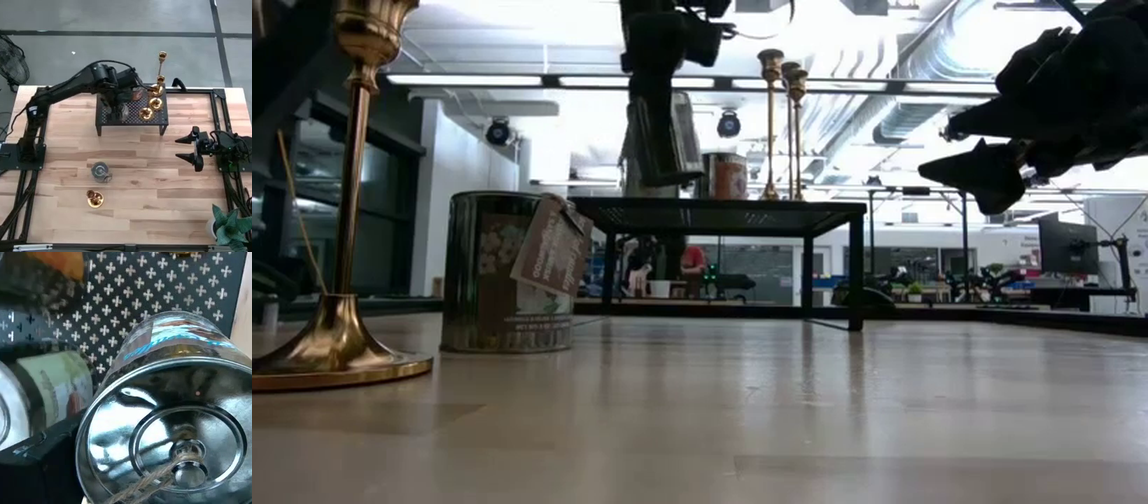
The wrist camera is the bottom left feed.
Is the separation between the squat silvery round cup @ (191, 426) and the tool tip below 7 cm? Format: JSON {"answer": true}
